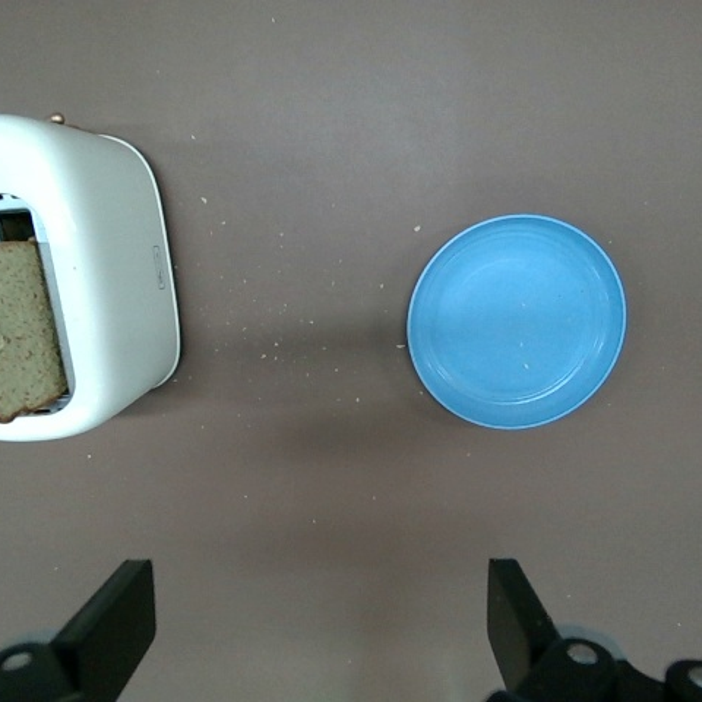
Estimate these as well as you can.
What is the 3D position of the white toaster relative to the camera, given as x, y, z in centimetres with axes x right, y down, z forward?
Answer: (-17.9, -7.6, 39.9)
